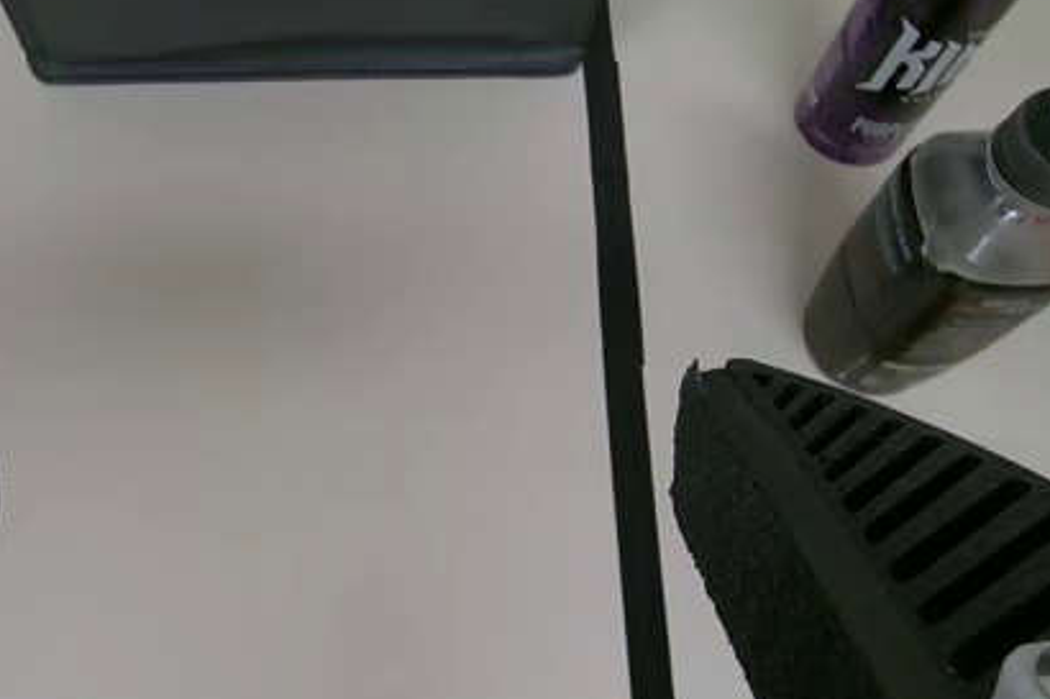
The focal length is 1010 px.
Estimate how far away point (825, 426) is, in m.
0.10
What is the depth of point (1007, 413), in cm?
46.5
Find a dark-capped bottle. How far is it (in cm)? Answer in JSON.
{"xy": [977, 231], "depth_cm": 35.5}
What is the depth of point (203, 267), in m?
0.49
